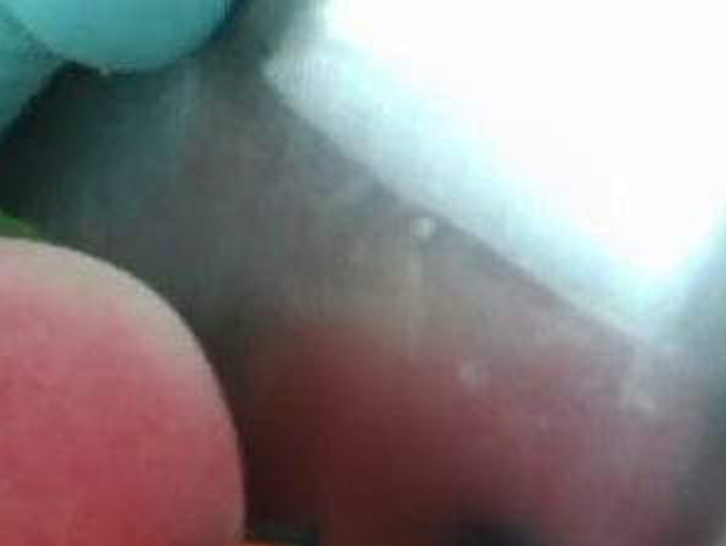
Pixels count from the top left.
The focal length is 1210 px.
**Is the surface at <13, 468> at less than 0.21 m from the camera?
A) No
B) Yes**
B

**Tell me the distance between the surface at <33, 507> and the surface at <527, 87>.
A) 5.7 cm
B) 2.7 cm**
A

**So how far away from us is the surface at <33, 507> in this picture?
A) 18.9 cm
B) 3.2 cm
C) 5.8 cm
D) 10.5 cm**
D

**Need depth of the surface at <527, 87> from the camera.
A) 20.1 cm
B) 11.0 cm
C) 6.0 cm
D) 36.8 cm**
B

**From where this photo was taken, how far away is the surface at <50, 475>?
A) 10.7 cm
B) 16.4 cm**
A

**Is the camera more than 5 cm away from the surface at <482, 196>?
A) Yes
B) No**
A

